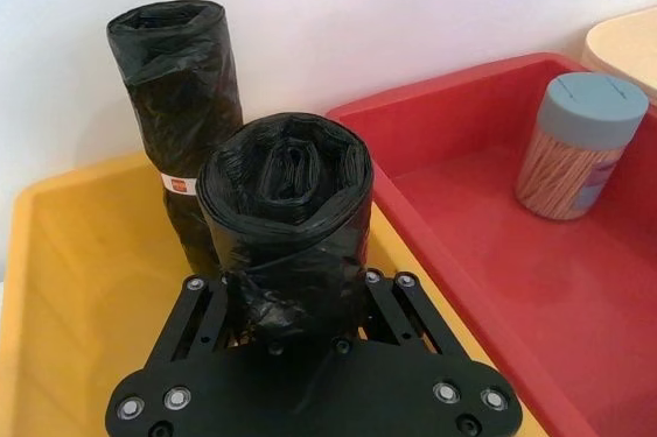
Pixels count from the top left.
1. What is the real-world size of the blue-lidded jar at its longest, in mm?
92 millimetres
